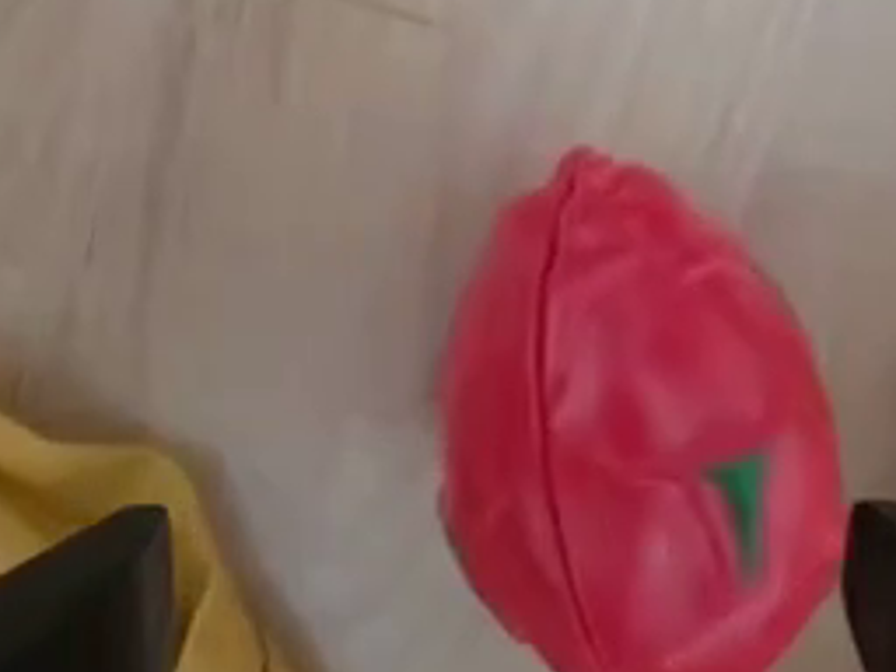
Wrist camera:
the red fruit how wide
No need to be exact.
approximately 5 centimeters
What's the distance from my viewpoint to the red fruit? No need to be exact.
approximately 12 centimeters
